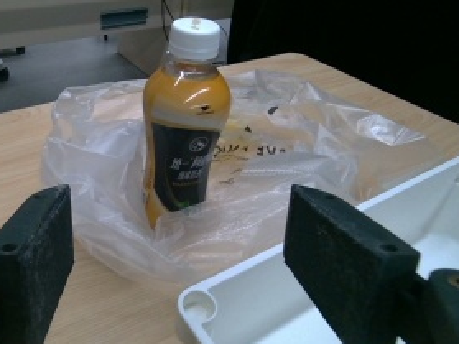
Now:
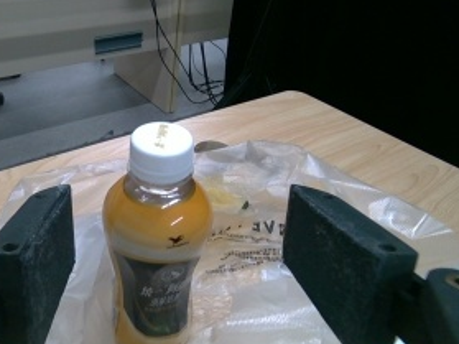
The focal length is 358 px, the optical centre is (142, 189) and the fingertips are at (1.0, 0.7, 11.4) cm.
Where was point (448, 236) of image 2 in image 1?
[423, 142]
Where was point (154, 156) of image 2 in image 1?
[191, 34]
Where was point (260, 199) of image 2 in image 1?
[262, 126]
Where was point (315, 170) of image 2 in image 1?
[313, 95]
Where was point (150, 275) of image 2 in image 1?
[181, 143]
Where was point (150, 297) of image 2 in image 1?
[178, 169]
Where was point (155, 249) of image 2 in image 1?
[187, 115]
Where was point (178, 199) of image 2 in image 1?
[206, 76]
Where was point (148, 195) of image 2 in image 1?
[183, 71]
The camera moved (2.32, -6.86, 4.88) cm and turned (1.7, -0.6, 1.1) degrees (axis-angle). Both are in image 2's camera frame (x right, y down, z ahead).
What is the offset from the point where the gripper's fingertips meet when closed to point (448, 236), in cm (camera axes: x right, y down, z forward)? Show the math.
Same point in image 1: (423, 142)
Lens distortion: small
Corrected for the turn = (423, 142) rotated by (-1.7, 0.6, -1.1) degrees = (427, 147)
Disparity in y = 147 - 236 = -89 px
Pixels from centre = 147 - 189 = -42 px
Depth = (focal length * move down - pixels from centre * move ahead) / disparity = (358 * (-6.86) - (-42) * 4.88) / (-89) = (-2455.88 - (-204.96)) / (-89) = -2250.92 / (-89) = 25.3 cm
Right of the camera ~ 21.9 cm
Down from the camera ~ 3.3 cm
From the fingertips = (right, down, depth) - fingertips = (21.9, 3.3, 25.3) - (1.0, 0.7, 11.4) = (20.9, 2.6, 13.9) cm
Between the fingers? no
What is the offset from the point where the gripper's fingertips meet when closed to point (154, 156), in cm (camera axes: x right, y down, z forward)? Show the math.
Same point in image 1: (191, 34)
Lens distortion: small
Corrected for the turn = (191, 34) rotated by (-1.7, 0.6, -1.1) degrees = (191, 45)
Disparity in y = 45 - 156 = -111 px
Pixels from centre = 45 - 189 = -144 px
Depth = (focal length * move down - pixels from centre * move ahead) / disparity = (358 * (-6.86) - (-144) * 4.88) / (-111) = (-2455.88 - (-702.72)) / (-111) = -1753.16 / (-111) = 15.8 cm
Right of the camera = (x - centre x) * depth / focal length = (154 - 142) * 15.8 / 358 = 0.5 cm
Down from the camera = (y - centre y) * depth / focal length = (156 - 189) * 15.8 / 358 = -1.5 cm
From the fingertips = (right, down, depth) - fingertips = (0.5, -1.5, 15.8) - (1.0, 0.7, 11.4) = (-0.5, -2.2, 4.4) cm
Between the fingers? no
